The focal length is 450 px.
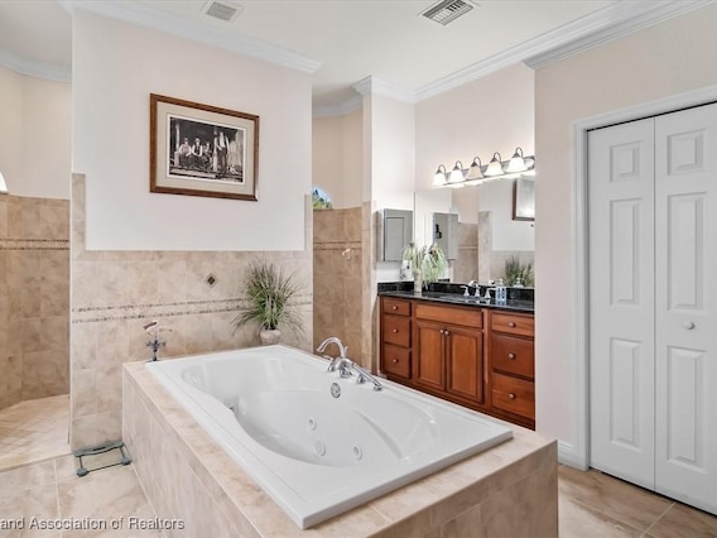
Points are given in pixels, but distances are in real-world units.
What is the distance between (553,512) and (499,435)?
0.34 meters

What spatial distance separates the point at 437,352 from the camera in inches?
142

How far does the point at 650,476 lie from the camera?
236 centimetres

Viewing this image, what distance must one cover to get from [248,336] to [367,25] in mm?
2407

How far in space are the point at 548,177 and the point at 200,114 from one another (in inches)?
93.5

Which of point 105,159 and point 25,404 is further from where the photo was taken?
point 25,404

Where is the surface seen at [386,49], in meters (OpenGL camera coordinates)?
(0.22, 1.69, -3.49)

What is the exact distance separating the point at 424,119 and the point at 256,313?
2.47 m

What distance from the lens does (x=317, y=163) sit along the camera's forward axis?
188 inches

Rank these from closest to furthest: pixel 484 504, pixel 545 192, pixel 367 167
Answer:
1. pixel 484 504
2. pixel 545 192
3. pixel 367 167

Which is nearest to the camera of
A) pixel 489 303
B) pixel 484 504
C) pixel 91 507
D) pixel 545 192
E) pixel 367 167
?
pixel 484 504

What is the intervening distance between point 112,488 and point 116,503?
0.56 ft

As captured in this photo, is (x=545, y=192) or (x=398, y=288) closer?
(x=545, y=192)

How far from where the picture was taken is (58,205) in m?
3.78

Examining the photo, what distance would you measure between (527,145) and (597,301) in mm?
1496

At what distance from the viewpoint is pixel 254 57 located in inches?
134

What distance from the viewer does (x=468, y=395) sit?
132 inches

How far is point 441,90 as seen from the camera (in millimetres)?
4172

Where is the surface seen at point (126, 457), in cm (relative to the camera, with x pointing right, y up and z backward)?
(-138, -113, -270)

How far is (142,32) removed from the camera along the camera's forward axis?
2.96 m

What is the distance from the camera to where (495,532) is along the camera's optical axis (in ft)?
4.69

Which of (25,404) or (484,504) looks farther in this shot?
(25,404)

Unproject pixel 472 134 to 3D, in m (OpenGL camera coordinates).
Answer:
(1.00, 1.18, -3.97)
